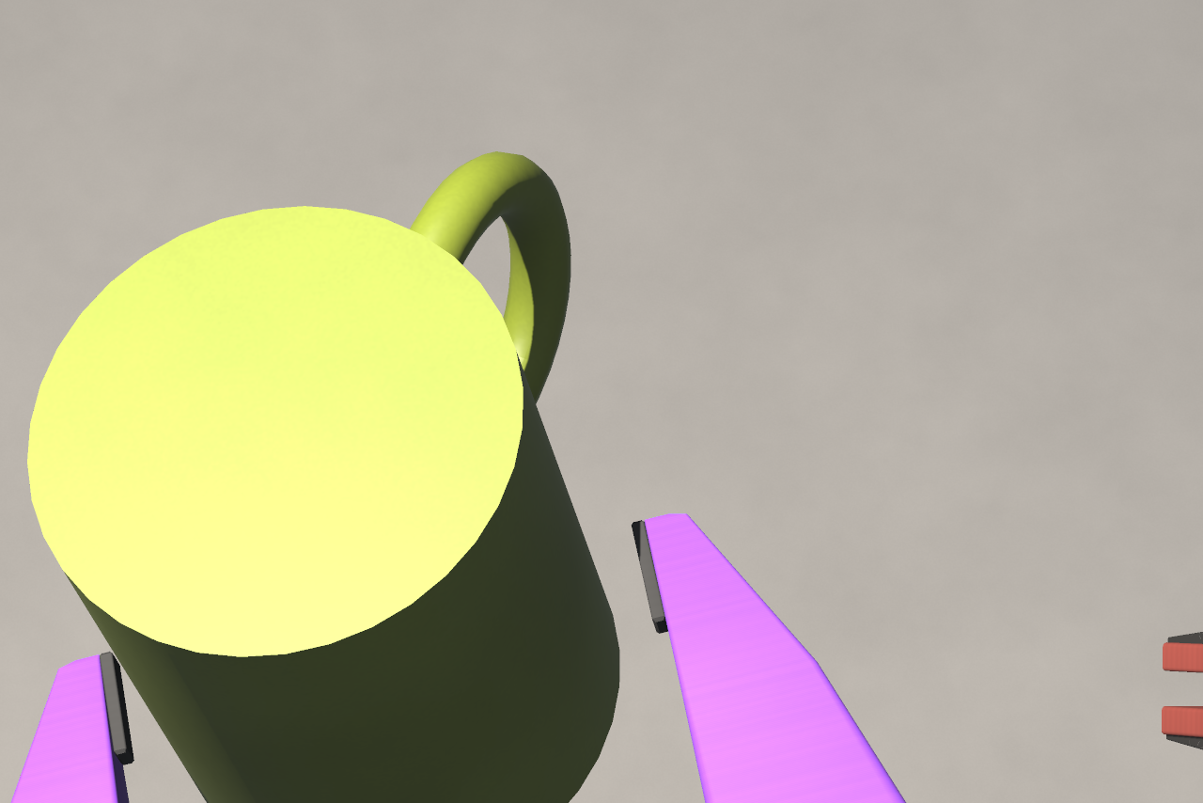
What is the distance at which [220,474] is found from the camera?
0.616 m

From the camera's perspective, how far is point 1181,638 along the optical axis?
0.914m

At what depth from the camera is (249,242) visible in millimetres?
634

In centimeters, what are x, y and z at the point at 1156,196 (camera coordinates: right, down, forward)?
(25.4, -9.4, 195.1)

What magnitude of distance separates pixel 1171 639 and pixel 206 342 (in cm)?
34.8

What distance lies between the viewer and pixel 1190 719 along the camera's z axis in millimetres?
907

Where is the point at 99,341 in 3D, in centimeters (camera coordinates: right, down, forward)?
(-7.4, -0.9, 63.0)

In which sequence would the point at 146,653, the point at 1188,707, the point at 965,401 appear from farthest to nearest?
the point at 965,401 > the point at 1188,707 > the point at 146,653

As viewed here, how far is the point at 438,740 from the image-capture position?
63.8cm

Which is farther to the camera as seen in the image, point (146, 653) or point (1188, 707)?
point (1188, 707)

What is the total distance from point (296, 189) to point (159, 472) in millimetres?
1344

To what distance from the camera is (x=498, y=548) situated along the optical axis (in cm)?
61.3

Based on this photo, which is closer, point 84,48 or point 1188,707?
point 1188,707

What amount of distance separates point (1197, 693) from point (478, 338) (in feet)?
4.120

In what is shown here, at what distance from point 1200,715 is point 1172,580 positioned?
3.173ft

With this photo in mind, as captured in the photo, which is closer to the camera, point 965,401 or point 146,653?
point 146,653

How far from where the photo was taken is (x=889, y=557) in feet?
6.129

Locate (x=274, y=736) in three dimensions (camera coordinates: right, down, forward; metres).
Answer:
(-0.048, 0.049, 0.627)

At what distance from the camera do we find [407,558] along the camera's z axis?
605mm

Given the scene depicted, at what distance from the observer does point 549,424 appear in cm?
189.9

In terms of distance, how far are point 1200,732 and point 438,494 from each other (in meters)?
0.335

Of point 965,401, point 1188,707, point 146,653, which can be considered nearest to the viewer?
point 146,653

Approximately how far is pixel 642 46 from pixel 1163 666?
1.099m
